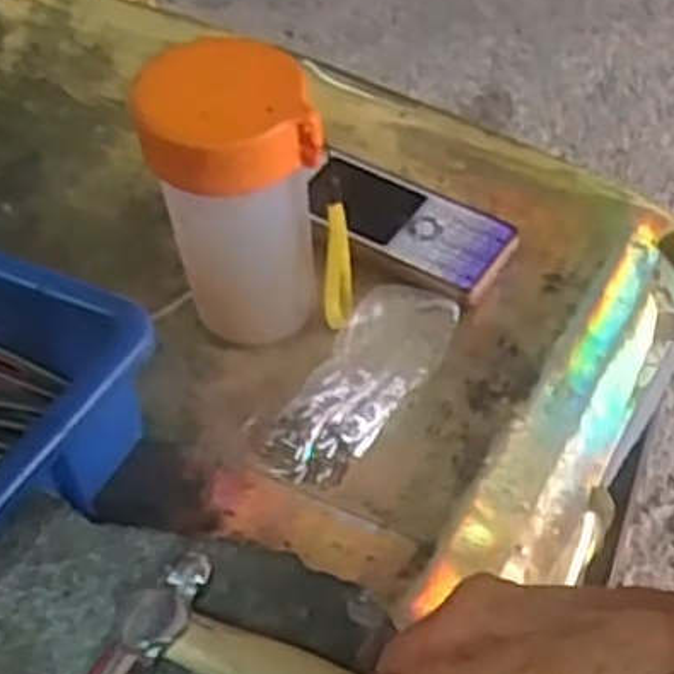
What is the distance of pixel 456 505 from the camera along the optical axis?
0.472 meters

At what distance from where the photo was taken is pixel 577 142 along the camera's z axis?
4.734ft

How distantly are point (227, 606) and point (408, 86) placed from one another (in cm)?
127.2

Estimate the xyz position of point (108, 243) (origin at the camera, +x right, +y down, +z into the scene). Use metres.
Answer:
(-0.118, -0.047, 0.597)

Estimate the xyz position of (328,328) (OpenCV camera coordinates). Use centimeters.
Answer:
(-0.3, -0.3, 53.8)

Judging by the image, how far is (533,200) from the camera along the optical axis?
1.949 ft

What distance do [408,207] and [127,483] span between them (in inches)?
8.09

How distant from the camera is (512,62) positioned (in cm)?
155.7

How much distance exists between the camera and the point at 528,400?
50.8 centimetres

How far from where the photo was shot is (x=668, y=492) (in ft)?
3.607

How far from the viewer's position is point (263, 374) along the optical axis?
0.527 meters

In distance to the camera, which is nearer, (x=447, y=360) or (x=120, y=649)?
(x=120, y=649)

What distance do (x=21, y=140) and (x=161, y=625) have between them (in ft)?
1.215

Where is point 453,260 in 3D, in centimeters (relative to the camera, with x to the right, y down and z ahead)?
(5.9, -3.8, 54.7)

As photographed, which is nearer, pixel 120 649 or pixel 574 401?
pixel 120 649

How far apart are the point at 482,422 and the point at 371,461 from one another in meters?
0.055

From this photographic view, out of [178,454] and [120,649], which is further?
[178,454]

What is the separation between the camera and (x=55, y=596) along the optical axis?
393 mm

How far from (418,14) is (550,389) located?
1247mm

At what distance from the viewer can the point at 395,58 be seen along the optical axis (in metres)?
1.599

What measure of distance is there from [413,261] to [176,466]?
0.513 ft
